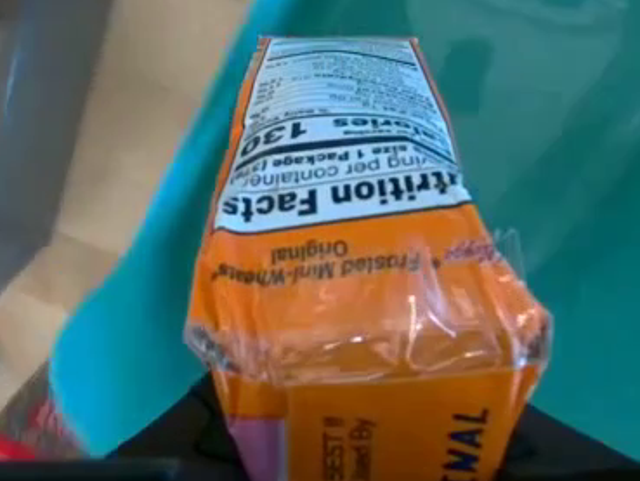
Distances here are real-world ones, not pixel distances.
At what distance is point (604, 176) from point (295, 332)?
0.239 meters

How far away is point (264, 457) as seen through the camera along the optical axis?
58 millimetres

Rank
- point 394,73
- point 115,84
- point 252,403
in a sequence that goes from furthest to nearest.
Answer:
point 115,84, point 394,73, point 252,403

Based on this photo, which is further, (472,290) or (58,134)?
(58,134)

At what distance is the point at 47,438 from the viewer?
27.6 cm

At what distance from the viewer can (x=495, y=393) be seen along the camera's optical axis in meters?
0.056

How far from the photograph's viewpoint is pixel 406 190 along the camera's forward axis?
70 millimetres

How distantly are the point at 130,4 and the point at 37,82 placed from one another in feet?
0.206

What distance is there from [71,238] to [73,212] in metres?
0.016

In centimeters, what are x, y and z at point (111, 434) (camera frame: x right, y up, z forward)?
(-7.7, -7.1, 20.1)

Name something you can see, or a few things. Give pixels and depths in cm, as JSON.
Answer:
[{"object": "orange box", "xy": [358, 316], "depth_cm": 5.6}]

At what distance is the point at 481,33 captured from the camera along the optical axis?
24.4 centimetres

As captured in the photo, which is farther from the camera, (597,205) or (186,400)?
(597,205)

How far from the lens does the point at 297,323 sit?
5.5 cm

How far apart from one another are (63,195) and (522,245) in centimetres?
23.4

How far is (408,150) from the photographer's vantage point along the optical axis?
0.076 metres

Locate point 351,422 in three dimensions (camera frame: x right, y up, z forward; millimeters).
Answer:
(3, -18, 57)

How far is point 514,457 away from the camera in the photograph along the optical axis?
2.41 inches
